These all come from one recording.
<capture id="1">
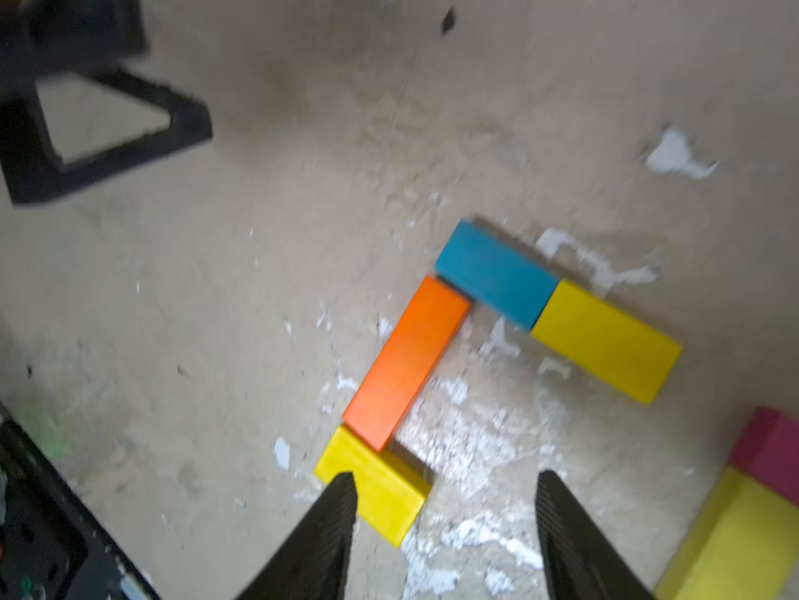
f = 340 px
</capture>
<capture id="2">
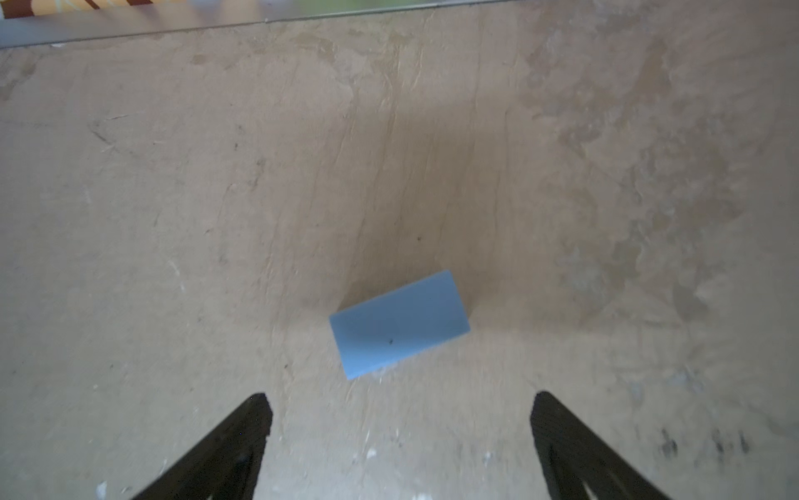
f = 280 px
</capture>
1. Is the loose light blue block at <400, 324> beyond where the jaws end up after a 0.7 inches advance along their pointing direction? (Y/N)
Y
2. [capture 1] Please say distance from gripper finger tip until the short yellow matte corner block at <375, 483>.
4 inches
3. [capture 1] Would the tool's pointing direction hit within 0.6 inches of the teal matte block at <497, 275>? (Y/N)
N
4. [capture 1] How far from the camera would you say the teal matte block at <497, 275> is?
7 inches
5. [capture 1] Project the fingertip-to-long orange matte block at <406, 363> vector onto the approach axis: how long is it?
3 inches
